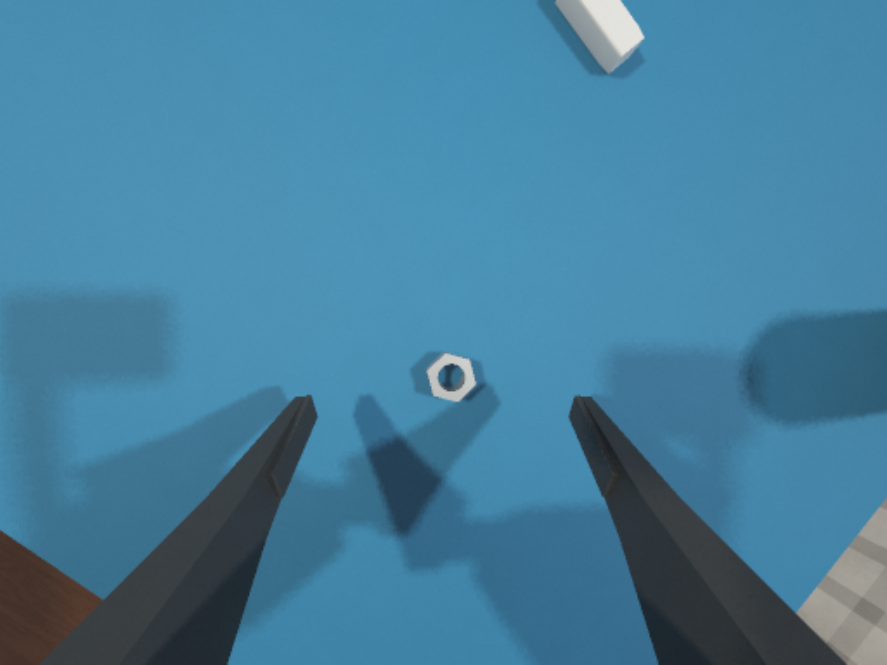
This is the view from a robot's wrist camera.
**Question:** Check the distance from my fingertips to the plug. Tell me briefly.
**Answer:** About 173 mm from the plug.

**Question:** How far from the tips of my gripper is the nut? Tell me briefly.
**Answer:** 21 mm, roughly.

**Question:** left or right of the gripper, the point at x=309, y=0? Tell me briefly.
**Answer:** Left.

